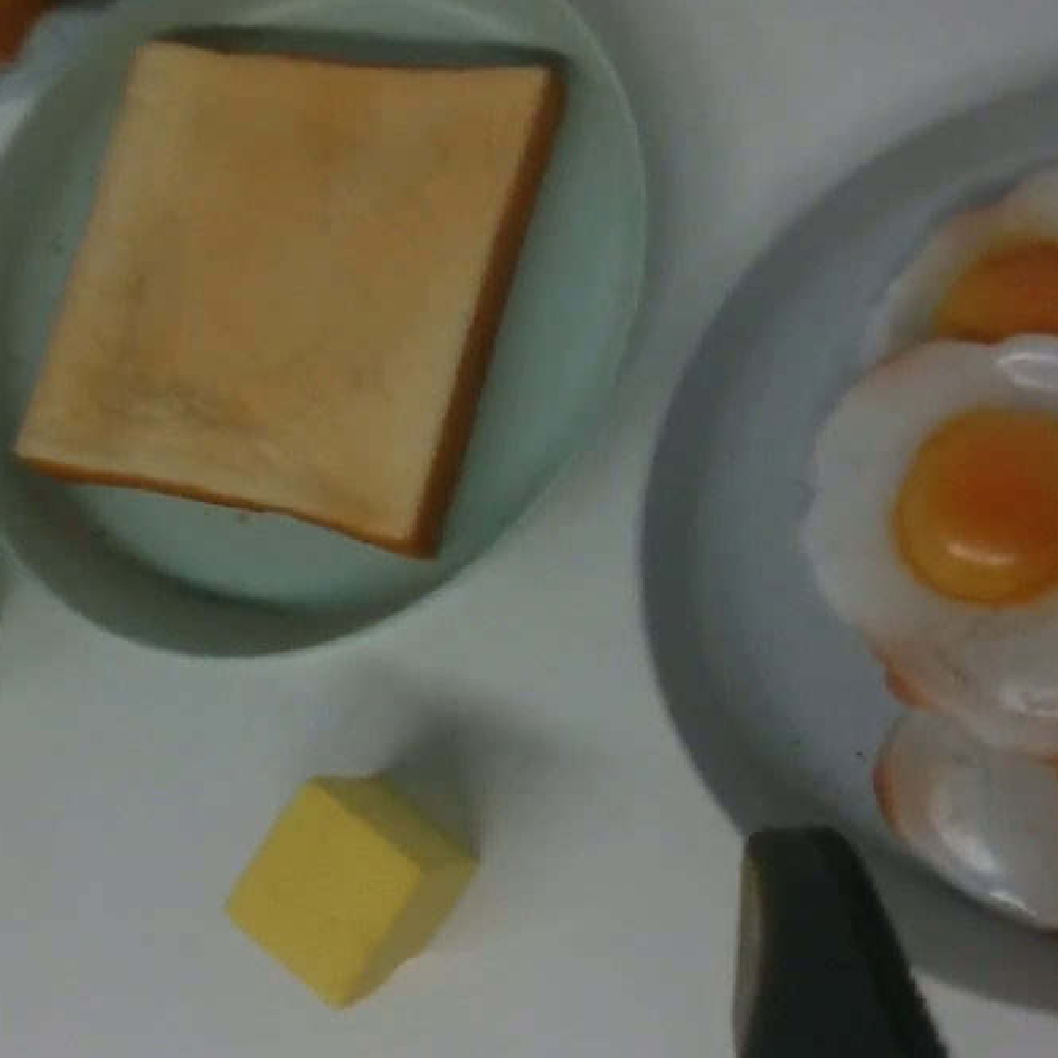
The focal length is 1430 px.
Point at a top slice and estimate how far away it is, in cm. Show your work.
Pixel: (295, 266)
Edge pixels: (225, 502), (351, 65)
Apparent size = √((351 − 225)² + (502 − 65)²) = 455 px
Actual size ≈ 11.0 cm
Depth = focal length × actual size / apparent size = 1430 × 11.0 / 455 = 34.6 cm
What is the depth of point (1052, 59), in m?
0.309
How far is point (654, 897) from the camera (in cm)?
30.9
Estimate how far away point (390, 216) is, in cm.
33.9
